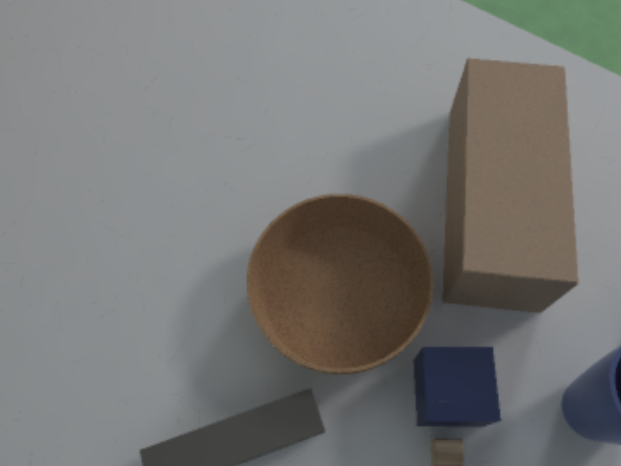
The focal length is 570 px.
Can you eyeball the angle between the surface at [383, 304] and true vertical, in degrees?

90°

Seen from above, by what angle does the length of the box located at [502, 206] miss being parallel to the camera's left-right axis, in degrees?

83°

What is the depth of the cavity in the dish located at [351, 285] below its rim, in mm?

36mm

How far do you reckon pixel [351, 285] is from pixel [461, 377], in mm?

100mm

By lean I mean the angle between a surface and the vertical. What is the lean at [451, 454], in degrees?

90°

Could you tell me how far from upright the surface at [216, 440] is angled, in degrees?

90°

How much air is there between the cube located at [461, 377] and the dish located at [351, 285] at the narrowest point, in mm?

7mm

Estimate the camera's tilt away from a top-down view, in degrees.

23°

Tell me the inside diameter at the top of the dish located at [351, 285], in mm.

114mm

